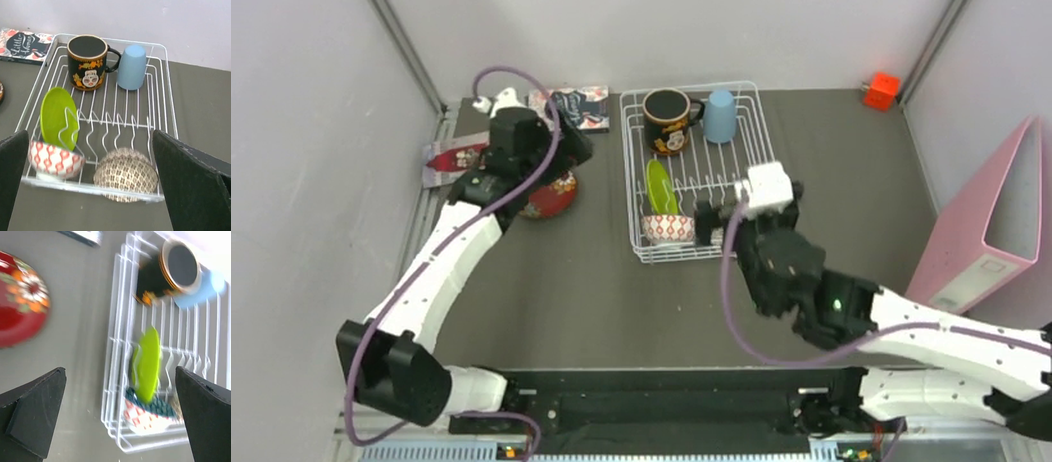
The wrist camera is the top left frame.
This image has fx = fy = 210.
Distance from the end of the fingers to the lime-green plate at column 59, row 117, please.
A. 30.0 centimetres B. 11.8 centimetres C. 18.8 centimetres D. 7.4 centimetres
A.
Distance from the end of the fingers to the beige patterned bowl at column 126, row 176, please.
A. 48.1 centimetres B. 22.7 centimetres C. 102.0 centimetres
B.
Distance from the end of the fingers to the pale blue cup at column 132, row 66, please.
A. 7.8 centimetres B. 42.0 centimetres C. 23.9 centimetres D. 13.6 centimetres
B.
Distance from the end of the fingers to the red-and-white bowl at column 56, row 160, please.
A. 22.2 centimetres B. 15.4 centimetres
A.
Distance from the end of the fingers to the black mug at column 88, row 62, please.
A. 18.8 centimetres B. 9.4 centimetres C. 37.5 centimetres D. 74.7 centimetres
C.
